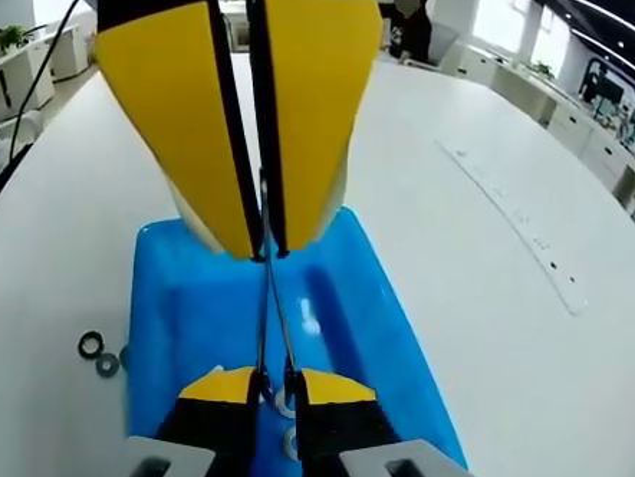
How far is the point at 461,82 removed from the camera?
0.776m

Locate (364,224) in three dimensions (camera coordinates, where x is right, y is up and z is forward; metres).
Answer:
(0.039, 0.011, 0.251)

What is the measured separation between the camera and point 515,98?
7.333 feet

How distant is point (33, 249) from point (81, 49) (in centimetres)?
446.4

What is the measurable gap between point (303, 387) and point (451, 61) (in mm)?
3896

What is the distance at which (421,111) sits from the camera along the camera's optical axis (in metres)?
0.479

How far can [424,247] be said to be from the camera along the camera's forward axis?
0.799 feet

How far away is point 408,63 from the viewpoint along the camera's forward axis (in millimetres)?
1809

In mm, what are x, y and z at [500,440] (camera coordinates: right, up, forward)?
(123, -128, 137)

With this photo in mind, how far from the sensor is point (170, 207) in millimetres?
230

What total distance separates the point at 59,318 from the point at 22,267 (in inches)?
2.85

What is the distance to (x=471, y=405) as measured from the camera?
15.4cm

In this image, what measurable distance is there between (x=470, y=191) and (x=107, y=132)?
453 millimetres

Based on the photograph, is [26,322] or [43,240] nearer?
[26,322]

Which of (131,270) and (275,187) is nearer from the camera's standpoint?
(275,187)

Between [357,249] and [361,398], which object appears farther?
[357,249]

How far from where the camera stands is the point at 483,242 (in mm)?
263
